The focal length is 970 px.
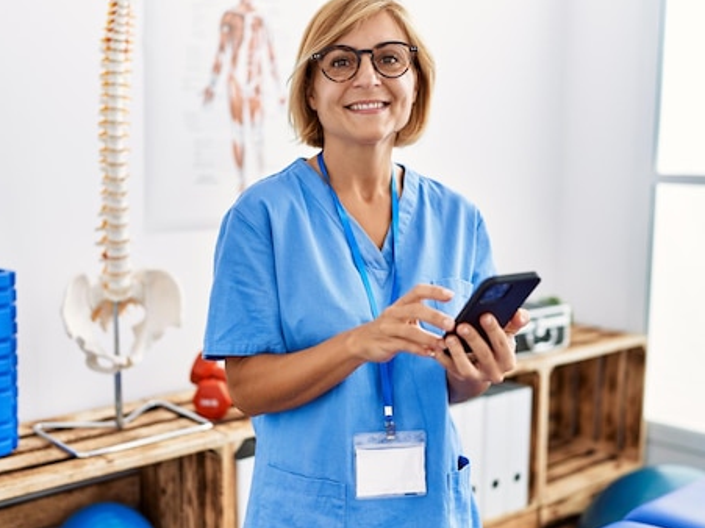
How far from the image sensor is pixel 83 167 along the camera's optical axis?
7.92 feet

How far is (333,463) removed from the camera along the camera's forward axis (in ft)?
4.34

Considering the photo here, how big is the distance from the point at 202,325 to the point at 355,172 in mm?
1387

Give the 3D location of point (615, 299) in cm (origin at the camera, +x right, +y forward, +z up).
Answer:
(97, 360, -13)

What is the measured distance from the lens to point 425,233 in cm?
143

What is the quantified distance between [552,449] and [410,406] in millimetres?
2387

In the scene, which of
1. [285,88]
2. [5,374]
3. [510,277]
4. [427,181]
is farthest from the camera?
[285,88]

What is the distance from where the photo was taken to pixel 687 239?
11.2ft

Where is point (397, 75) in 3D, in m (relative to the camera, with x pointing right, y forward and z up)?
(0.06, 1.39, 0.27)

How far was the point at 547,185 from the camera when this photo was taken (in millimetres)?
3678

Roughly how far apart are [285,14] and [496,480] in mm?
1523

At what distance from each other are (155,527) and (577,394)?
1804mm

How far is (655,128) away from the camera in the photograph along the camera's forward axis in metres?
3.44

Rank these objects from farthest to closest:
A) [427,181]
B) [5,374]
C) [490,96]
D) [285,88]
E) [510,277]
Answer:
[490,96] > [285,88] > [5,374] > [427,181] > [510,277]

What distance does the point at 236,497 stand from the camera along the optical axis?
230 centimetres

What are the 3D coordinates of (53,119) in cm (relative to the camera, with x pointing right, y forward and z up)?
(-73, 235, 35)

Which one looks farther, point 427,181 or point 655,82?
point 655,82

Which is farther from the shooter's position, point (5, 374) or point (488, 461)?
point (488, 461)

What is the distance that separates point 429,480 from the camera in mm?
1359

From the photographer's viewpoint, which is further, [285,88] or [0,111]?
[285,88]

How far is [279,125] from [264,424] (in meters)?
1.53

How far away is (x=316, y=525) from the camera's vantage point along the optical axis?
4.36 ft

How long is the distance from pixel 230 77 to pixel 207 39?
0.12 meters
